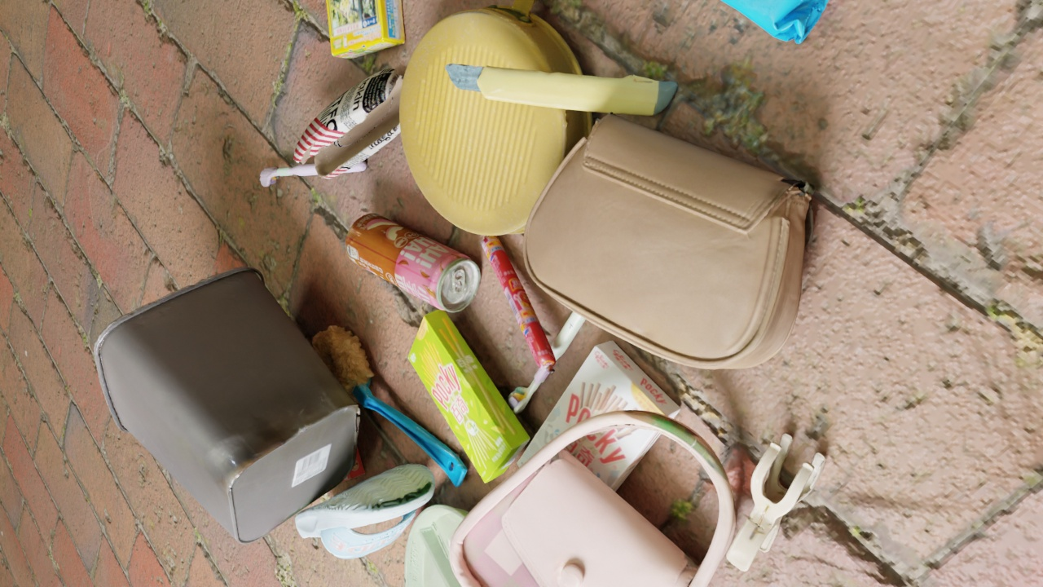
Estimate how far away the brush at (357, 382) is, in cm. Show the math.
Opposite edges: (323, 330), (457, 486)
Physical size parallel to the image plane ≈ 22.7 cm
Size in the image = √((457 − 323)² + (486 − 330)²) = 206 px
Focal length ≈ 750 px
Distance from the camera = focal length × physical size / size in the image = 750 × 22.7 / 206 = 82.6 cm
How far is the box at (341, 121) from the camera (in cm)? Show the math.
Opposite edges: (293, 159), (396, 69)
Physical size parallel to the image plane ≈ 14.3 cm
Size in the image = √((396 − 293)² + (159 − 69)²) = 137 px
Distance from the camera = focal length × physical size / size in the image = 750 × 14.3 / 137 = 78.3 cm
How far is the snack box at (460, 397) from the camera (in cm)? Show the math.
Opposite edges: (419, 326), (511, 463)
Physical size parallel to the image plane ≈ 16.1 cm
Size in the image = √((511 − 419)² + (463 − 326)²) = 165 px
Distance from the camera = focal length × physical size / size in the image = 750 × 16.1 / 165 = 73.2 cm
